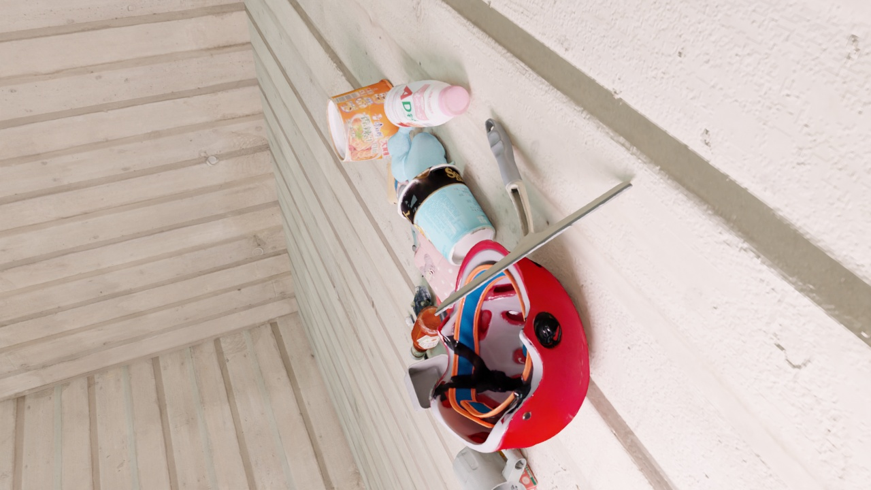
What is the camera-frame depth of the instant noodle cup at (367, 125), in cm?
116.3
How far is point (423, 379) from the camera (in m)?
1.21
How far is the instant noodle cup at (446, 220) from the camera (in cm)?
90.0
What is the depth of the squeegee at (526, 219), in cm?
71.7
